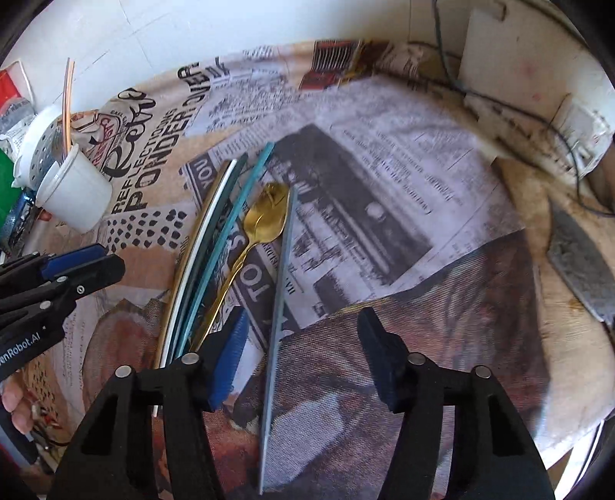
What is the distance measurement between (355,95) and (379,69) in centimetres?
9.9

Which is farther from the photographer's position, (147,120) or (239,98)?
(147,120)

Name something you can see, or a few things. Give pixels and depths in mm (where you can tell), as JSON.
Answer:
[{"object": "gold spoon", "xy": [265, 223], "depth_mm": 174}, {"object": "cleaver", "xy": [580, 262]}, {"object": "wooden board", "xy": [575, 365]}, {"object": "single grey chopstick", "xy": [277, 327], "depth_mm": 147}]

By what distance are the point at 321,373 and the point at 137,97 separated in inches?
20.06

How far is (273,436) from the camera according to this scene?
4.71 inches

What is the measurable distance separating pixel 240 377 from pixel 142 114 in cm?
48.7

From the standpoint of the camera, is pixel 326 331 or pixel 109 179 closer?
pixel 326 331

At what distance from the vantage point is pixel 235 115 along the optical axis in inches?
10.05

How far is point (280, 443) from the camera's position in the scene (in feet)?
0.384

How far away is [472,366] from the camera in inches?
4.60

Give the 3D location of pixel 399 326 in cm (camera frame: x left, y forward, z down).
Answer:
(-6.4, 13.8, 4.7)

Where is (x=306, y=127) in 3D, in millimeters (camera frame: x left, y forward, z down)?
(-6, 223, -132)

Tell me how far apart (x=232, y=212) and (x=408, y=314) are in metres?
0.150

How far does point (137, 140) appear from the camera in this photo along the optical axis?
0.284 meters

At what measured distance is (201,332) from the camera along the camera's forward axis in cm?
15.2

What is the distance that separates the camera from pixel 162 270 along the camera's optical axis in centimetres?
17.9

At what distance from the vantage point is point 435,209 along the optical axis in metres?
0.167

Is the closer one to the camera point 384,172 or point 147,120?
point 384,172
